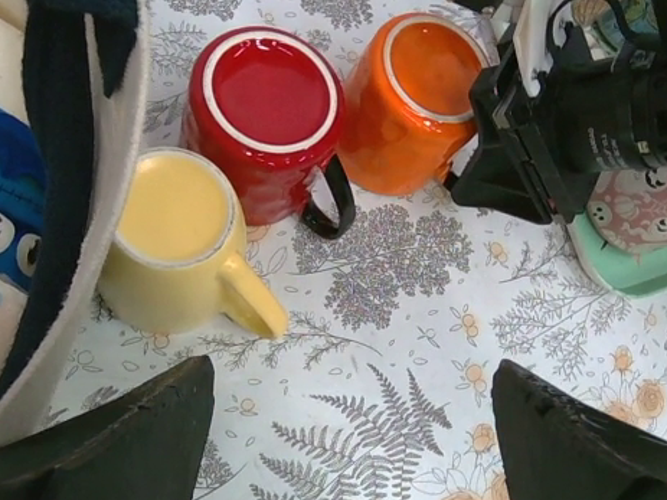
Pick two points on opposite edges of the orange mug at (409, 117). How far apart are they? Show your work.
Actual size ≈ 11.2 cm
Edges: (399, 195), (423, 15)
Size in pixels = √((423 - 399)² + (195 - 15)²) = 182 px
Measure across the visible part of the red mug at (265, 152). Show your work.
Actual size ≈ 11.1 cm
Edges: (252, 26), (273, 222)
Size in pixels = √((273 - 252)² + (222 - 26)²) = 197 px
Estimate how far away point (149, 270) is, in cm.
23.8
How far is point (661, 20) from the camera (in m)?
0.221
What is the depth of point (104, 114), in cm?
12.0
